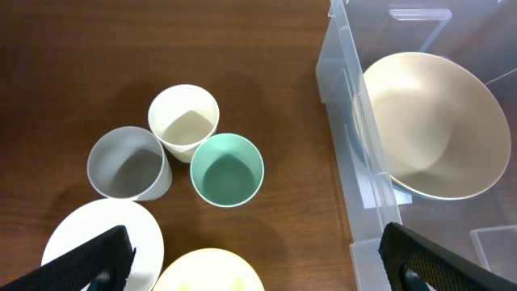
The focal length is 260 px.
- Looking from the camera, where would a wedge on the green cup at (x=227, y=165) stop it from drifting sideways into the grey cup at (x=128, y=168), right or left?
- Left.
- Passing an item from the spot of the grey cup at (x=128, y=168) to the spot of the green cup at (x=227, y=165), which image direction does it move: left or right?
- Right.
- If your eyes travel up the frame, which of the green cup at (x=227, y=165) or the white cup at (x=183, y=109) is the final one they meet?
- The white cup.
